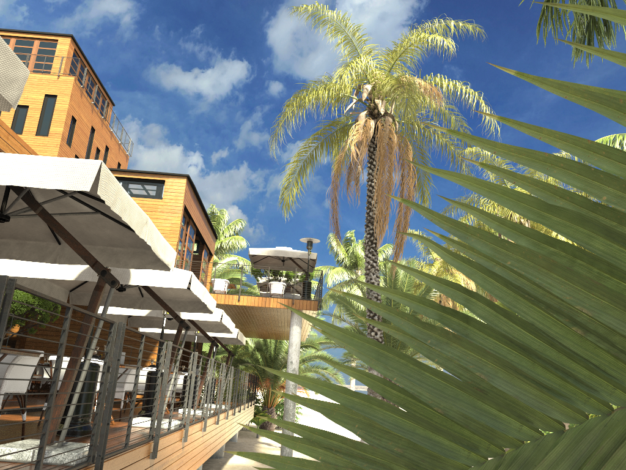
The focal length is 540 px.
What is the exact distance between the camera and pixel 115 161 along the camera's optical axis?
34697 millimetres

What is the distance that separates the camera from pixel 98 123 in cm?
3147

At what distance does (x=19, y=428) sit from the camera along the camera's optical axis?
587 cm

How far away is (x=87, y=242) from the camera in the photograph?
5.56m

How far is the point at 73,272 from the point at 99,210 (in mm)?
1830

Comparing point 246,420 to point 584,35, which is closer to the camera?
point 584,35

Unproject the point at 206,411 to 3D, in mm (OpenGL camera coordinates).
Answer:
(-1739, -3044, -8838)

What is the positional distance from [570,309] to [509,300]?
0.17ft

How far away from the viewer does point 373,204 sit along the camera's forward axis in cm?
1470

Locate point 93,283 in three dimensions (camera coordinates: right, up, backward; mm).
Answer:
(-3453, -929, -8540)

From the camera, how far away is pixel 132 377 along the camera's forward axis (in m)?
7.99

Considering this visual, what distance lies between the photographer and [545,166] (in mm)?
372

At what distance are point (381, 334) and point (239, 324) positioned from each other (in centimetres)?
991

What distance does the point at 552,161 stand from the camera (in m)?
0.37

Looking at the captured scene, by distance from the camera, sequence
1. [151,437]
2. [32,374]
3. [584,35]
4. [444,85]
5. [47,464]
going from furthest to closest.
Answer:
[444,85]
[584,35]
[151,437]
[32,374]
[47,464]

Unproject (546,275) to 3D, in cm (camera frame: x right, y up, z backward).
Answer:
(16, -4, -38)

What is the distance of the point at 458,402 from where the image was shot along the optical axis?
433mm

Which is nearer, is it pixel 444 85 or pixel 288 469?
pixel 288 469

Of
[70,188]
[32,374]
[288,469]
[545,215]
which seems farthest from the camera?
[32,374]

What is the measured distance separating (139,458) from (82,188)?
292 cm

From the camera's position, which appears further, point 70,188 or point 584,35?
point 584,35

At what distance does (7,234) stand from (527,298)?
605 centimetres

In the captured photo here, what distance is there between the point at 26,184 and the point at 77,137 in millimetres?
27877
